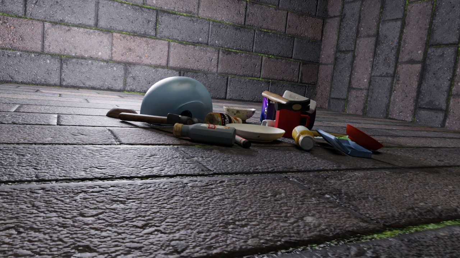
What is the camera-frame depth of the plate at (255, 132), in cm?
101.2
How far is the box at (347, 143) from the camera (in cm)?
97.7
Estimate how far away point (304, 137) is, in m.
0.918
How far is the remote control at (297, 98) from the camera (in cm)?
131.1
